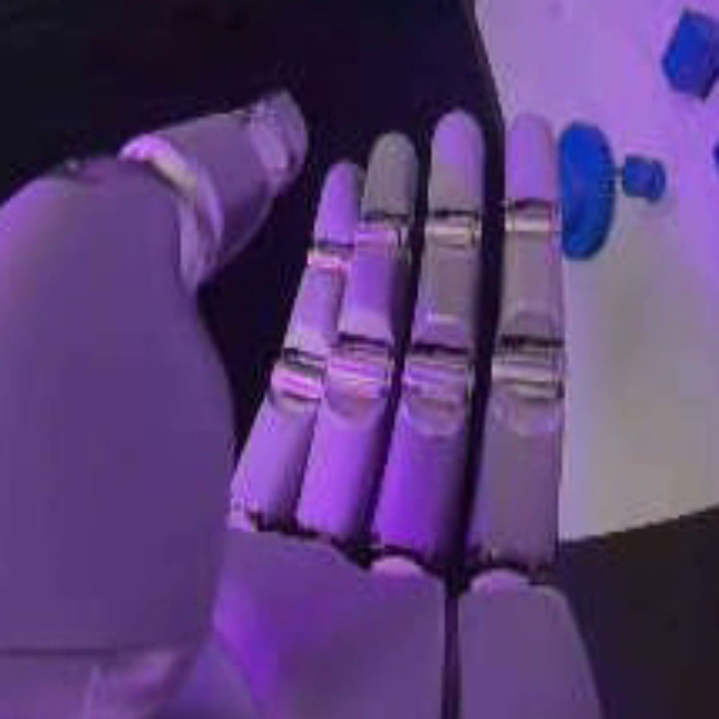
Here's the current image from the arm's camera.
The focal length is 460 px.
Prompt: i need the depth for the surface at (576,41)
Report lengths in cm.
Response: 23.7 centimeters

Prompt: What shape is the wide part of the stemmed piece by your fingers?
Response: Round, like a disc

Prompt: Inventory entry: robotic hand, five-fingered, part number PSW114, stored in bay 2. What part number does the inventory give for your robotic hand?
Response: The inventory lists the robotic hand's part number as PSW114.

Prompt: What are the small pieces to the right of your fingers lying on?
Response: A pale, whitish surface

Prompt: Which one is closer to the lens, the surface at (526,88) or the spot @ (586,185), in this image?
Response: The spot @ (586,185)

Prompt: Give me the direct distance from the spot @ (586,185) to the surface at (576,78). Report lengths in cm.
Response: 5.8 centimeters

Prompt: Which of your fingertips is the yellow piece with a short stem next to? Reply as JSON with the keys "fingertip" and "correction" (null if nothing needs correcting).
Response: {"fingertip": "the rightmost one", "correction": "the piece is blue, not yellow"}

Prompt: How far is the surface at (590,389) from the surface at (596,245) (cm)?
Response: 6.5 centimeters

